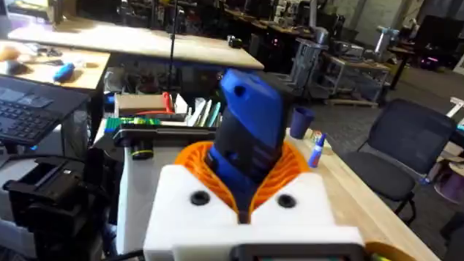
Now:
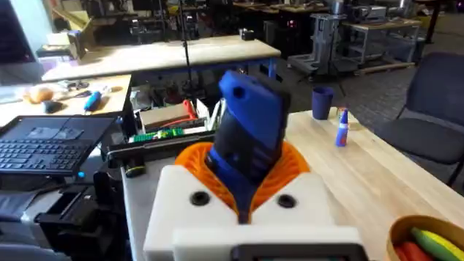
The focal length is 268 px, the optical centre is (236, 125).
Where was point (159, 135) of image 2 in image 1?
[135, 122]
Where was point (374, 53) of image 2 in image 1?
[345, 87]
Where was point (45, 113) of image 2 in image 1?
[8, 73]
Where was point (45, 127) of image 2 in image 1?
[8, 89]
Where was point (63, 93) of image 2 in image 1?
[31, 56]
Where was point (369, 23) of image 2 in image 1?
[347, 59]
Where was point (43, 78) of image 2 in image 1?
[10, 36]
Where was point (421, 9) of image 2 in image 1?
[391, 58]
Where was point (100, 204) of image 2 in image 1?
[85, 181]
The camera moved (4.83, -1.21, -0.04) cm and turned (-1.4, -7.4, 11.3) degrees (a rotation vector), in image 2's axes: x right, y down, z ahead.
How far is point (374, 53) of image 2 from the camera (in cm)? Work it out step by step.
Match in image 1: (345, 87)
Lens distortion: small
Corrected for the turn = (345, 87) rotated by (1.4, 7.4, -11.3) degrees = (377, 52)
Parallax in x = 377 − 374 = 3 px, too small to triangulate
Depth ≈ 428.9 cm
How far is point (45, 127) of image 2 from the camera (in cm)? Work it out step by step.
Match in image 1: (8, 89)
Lens distortion: small
Corrected for the turn = (8, 89) rotated by (1.4, 7.4, -11.3) degrees = (59, 124)
Parallax in x = 59 − 45 = 14 px
Pixels from centre = 59 − 236 = -177 px
Depth = (focal length × move right − pixels from centre × move ahead) / parallax = (268 × 4.83 − (-177) × (-0.04)) / 14 = (1294.44 − 7.08) / 14 = 1287.36 / 14 = 92.0 cm
